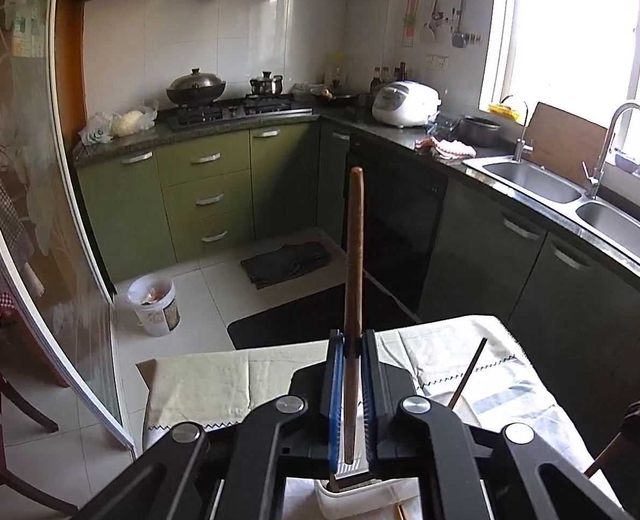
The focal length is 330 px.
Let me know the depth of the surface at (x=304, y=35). Roughly 1837mm.
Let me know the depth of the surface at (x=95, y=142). Roughly 1288mm.
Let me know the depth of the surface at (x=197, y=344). Roughly 1392mm.
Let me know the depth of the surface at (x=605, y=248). Roughly 628mm.
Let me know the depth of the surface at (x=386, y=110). Roughly 1405mm.
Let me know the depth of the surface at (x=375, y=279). Roughly 1692mm.
